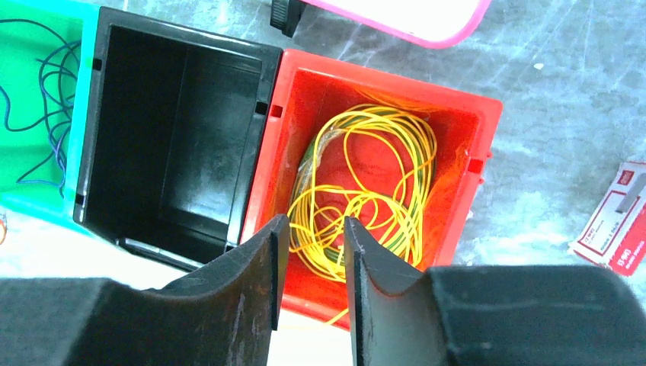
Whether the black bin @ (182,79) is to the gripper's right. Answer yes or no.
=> no
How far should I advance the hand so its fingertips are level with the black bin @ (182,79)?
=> 159 millimeters
